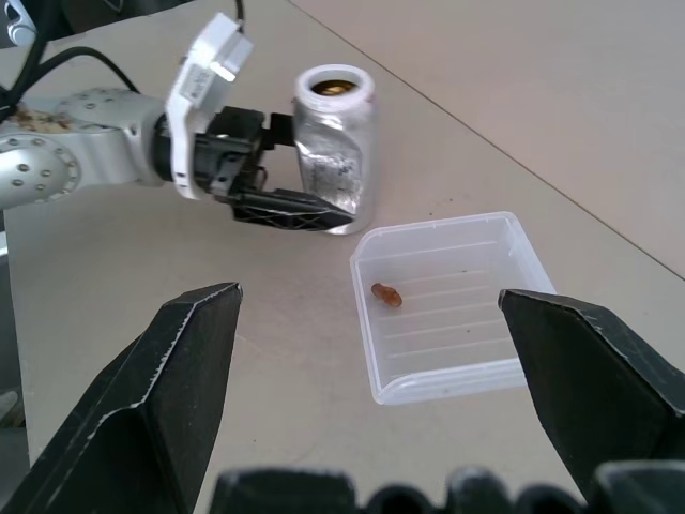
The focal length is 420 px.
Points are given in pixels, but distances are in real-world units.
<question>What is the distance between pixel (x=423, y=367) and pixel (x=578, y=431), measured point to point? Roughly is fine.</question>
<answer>174 millimetres</answer>
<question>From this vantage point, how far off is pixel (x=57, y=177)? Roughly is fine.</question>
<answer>257 millimetres</answer>
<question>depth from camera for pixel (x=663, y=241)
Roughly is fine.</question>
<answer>292 millimetres</answer>
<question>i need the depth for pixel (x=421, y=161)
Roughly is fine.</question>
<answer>362 millimetres</answer>
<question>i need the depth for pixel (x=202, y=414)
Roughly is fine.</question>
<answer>75 millimetres</answer>
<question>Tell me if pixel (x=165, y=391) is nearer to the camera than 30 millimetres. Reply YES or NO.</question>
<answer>NO</answer>
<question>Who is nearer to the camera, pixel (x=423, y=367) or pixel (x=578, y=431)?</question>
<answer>pixel (x=578, y=431)</answer>
